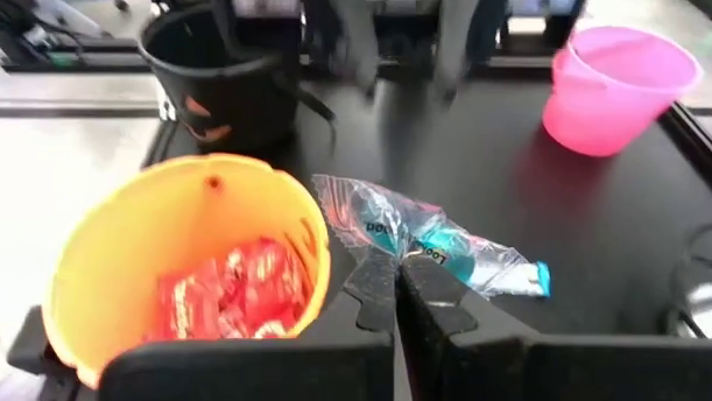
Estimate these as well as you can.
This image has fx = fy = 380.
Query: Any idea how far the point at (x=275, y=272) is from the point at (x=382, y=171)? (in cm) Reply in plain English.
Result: A straight line from the point at (x=275, y=272) to the point at (x=382, y=171) would be 21.2 centimeters long.
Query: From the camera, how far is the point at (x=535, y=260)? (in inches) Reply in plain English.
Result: Seen from the camera, the point at (x=535, y=260) lies at a depth of 15.9 inches.
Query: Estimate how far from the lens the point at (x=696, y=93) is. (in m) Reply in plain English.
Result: The camera sees the point at (x=696, y=93) at a depth of 2.063 meters.
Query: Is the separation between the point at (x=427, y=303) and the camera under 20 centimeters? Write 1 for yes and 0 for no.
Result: 1
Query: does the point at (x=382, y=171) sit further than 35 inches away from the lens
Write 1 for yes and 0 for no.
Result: 0
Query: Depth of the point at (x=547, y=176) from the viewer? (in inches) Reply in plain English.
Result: The estimated depth of the point at (x=547, y=176) from the camera is 19.0 inches.
